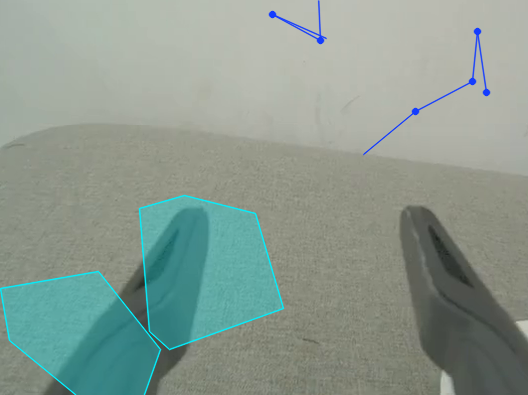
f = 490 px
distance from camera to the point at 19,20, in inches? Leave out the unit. 24.3
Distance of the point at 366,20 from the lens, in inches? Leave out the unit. 21.7
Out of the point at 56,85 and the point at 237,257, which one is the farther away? point at 56,85
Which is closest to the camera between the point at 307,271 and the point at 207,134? point at 307,271
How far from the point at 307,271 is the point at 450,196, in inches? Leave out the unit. 6.1
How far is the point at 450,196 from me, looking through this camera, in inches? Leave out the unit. 15.5
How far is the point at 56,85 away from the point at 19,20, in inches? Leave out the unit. 3.6
